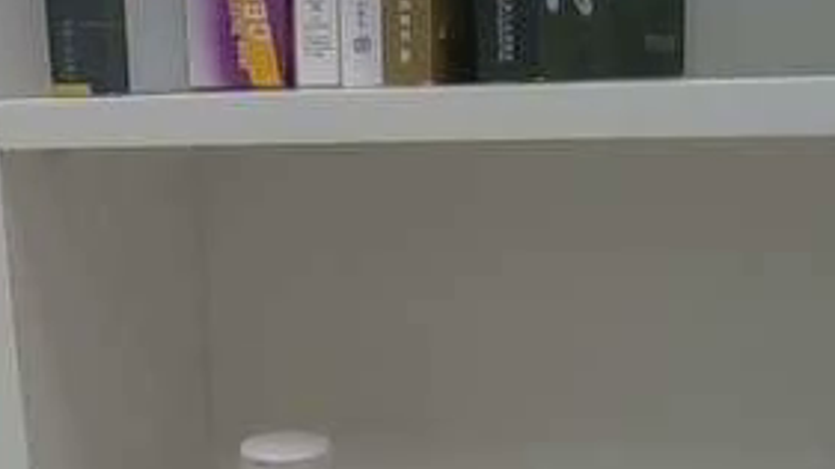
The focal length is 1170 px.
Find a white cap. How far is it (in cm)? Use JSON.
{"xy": [283, 467], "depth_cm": 47.2}
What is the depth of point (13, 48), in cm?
44.5
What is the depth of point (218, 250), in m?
0.675
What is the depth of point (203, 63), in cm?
47.5
